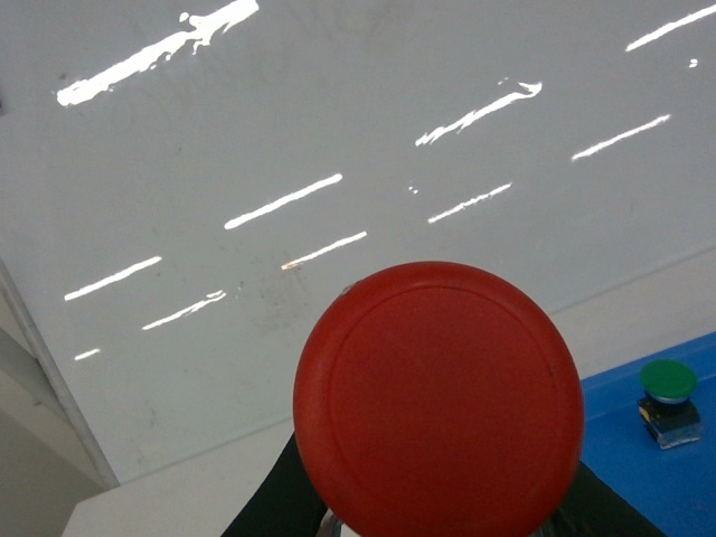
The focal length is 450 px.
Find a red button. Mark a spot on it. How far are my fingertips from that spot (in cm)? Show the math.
Where the fingertips would meet: at (403, 381), depth ≈ 10.0 cm
Red button: at (440, 403), depth ≈ 5.8 cm
Ahead = object depth - fingertip depth = 5.8 - 10.0 = -4.2 cm
Right of the fingertips ≈ 0.1 cm
Down from the fingertips ≈ -0.7 cm
Total distance = sqrt(ahead^2 + right^2 + down^2) = sqrt((-4.2)^2 + 0.1^2 + (-0.7)^2) = 4.3 cm
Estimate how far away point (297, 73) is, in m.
0.55
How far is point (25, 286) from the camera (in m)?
0.60
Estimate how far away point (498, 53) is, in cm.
52.5
